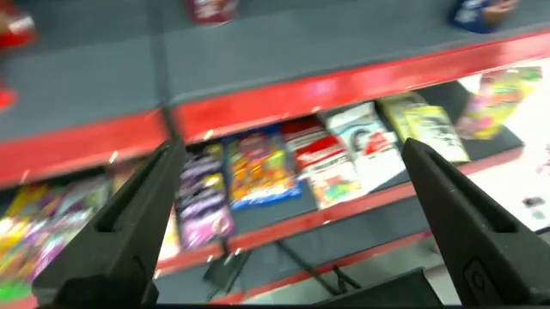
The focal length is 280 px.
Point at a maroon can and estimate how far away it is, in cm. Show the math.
Position in the image: (209, 14)
Opposite edges: (191, 12), (235, 12)
Size in the image = 235 − 191 = 44 px
Actual size ≈ 5.7 cm
Depth = focal length × actual size ÷ size in the image = 280 × 5.7 ÷ 44 = 36.3 cm
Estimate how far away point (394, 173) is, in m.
0.704
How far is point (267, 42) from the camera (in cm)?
34.6
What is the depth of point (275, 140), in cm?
72.4
